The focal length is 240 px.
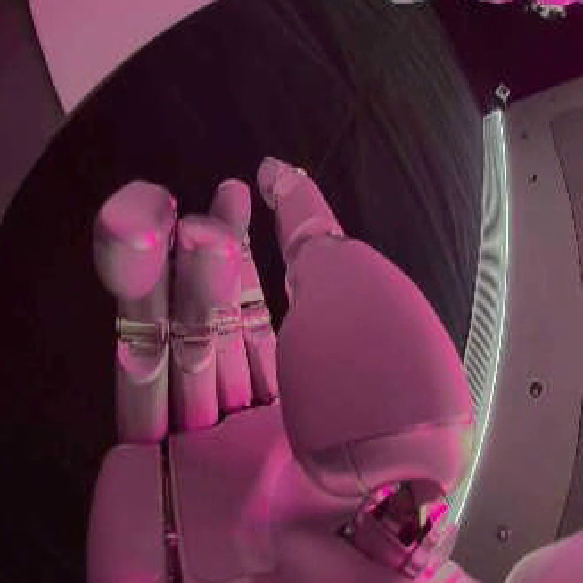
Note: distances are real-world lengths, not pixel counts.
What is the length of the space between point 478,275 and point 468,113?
1.31m

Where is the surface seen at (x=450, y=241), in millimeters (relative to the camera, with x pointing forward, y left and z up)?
(1306, -1002, 234)

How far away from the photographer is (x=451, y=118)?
1.42m

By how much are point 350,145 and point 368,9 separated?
780 millimetres

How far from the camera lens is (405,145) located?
39.66 inches

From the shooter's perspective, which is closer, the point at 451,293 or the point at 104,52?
the point at 104,52

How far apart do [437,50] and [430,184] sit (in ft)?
4.03

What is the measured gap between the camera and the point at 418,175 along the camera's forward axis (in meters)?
1.07

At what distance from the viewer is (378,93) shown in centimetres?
89.2

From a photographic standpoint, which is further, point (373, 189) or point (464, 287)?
point (464, 287)

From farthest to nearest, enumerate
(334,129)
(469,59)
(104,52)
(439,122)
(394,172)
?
(469,59) > (439,122) > (394,172) > (334,129) > (104,52)

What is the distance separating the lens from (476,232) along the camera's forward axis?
168.6 centimetres

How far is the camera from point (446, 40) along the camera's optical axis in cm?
156.6

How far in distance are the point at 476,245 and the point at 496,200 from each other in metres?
0.58

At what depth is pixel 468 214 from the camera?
1.54m

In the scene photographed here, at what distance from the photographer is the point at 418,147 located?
3.542ft

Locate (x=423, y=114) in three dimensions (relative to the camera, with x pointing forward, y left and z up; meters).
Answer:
(1.132, -0.786, 0.819)

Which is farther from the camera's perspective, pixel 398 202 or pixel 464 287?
pixel 464 287

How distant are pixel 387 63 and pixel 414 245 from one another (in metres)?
0.77

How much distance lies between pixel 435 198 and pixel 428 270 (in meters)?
0.36

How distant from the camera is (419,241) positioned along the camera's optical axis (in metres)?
1.08

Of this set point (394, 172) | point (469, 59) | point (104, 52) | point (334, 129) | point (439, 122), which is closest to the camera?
point (104, 52)

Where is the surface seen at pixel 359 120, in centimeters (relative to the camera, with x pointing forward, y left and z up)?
(82.1, -26.8, 53.4)
